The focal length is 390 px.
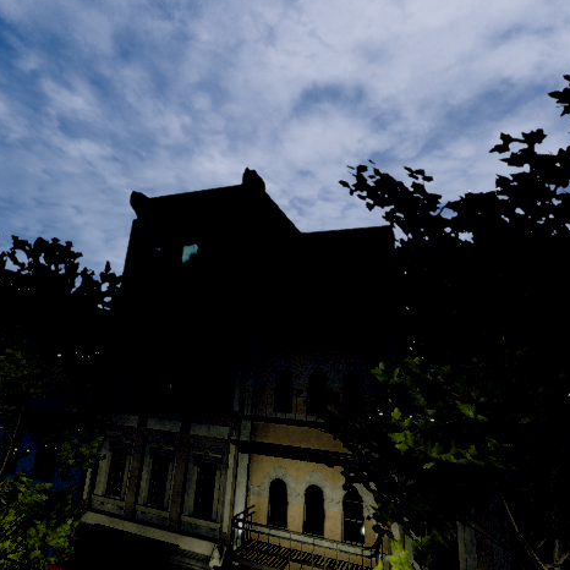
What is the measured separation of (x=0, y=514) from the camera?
36.1 ft

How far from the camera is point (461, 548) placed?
8952mm

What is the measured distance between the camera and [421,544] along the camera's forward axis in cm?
703

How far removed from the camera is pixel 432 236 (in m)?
4.35

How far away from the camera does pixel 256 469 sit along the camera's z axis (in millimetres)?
11102

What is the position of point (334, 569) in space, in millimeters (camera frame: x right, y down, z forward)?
(1085, 6357, 9376)

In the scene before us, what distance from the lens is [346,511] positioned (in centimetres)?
1024

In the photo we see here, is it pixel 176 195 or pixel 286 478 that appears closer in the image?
pixel 286 478

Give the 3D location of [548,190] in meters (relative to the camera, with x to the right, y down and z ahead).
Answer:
(2.03, -0.75, 3.06)

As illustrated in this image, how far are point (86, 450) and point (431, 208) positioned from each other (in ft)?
35.6

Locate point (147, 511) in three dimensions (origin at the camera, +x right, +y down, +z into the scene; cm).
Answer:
(-404, 656, 1178)

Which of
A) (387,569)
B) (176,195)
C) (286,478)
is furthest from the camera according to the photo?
(176,195)

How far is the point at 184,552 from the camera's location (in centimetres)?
1082

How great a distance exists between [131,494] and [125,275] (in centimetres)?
707

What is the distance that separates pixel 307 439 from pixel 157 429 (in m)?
4.73

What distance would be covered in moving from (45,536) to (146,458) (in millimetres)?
2950

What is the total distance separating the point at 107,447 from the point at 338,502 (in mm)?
7600

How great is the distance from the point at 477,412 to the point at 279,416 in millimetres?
7202

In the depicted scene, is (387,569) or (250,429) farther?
(250,429)

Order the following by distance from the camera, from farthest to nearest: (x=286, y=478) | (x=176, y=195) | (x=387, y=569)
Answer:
(x=176, y=195)
(x=286, y=478)
(x=387, y=569)

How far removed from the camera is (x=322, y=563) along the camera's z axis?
10.0m

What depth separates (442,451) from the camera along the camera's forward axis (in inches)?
207
